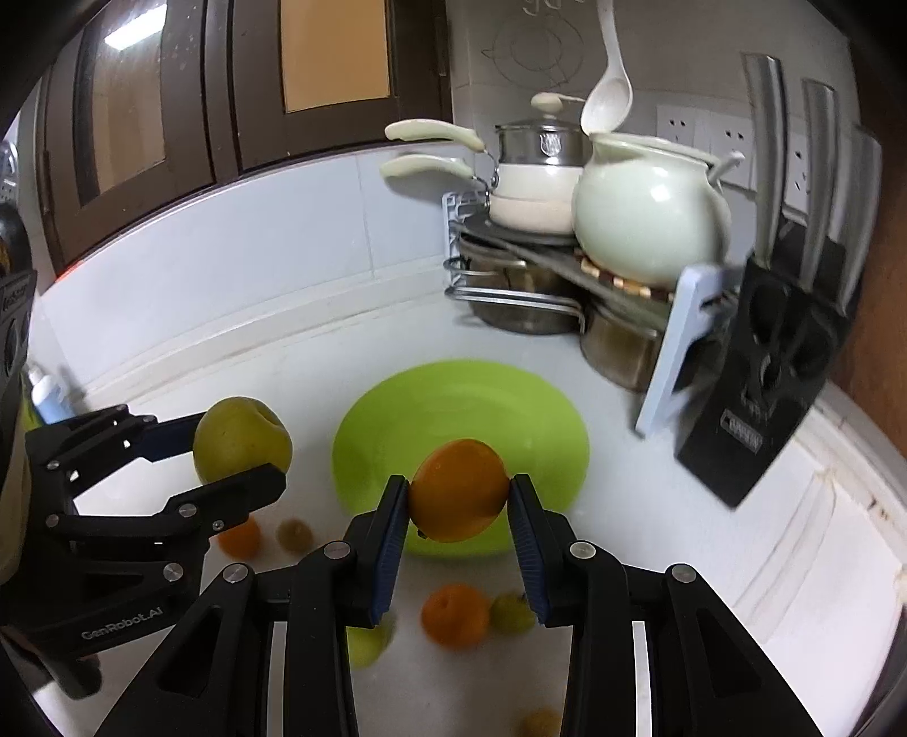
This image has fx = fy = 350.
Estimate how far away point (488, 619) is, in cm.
17.7
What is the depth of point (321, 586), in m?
0.062
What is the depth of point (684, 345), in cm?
22.6
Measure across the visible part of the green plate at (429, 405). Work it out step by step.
Actual size ≈ 22.2 cm
Opposite edges: (334, 438), (586, 434)
Size in pixels = √((586 − 334)² + (438 − 434)²) = 252 px
